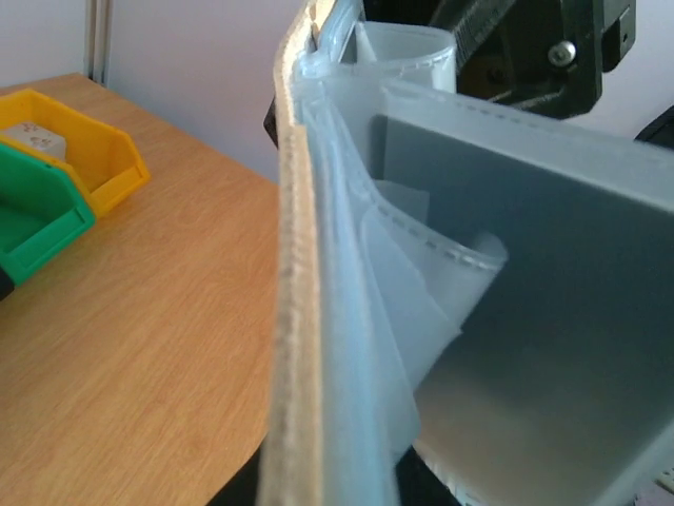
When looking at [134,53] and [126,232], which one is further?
[134,53]

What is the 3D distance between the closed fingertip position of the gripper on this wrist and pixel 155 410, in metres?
0.36

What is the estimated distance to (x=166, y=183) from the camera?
2.067 feet

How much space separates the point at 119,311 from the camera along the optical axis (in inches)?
17.54

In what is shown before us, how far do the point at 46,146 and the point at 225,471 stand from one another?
45.6cm

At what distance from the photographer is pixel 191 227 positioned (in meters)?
0.58

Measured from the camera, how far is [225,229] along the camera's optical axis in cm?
61.0

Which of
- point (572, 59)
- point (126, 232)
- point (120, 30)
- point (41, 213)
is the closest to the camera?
point (572, 59)

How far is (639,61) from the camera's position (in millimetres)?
543

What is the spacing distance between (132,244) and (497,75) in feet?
1.63

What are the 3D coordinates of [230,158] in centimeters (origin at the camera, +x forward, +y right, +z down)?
(75.4, -19.0, -16.7)

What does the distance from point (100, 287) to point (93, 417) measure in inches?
5.97

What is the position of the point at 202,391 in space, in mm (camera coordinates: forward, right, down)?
(419, -134, 144)

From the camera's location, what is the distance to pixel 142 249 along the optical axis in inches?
20.48

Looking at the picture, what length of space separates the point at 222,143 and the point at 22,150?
1.235 feet

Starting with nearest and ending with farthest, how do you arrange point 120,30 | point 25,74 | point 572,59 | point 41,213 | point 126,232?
point 572,59 < point 41,213 < point 126,232 < point 25,74 < point 120,30

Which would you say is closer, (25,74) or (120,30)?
(25,74)

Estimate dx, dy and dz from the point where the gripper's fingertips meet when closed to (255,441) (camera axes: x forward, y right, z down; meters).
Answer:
(0.309, -0.078, 0.155)

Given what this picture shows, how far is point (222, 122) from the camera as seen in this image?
76.9cm

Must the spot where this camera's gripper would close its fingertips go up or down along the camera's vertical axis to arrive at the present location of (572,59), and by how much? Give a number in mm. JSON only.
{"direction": "up", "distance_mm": 92}

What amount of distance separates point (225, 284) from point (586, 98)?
470mm

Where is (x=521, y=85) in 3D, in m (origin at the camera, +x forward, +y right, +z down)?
(0.130, 0.060, -0.052)

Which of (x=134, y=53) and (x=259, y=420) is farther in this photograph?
(x=134, y=53)

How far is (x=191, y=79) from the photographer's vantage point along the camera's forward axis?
29.33 inches

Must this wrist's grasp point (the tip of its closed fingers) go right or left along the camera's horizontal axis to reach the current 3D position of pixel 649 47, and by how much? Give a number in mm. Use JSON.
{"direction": "right", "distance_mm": 411}

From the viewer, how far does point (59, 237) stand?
0.44m

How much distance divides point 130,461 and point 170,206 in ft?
1.16
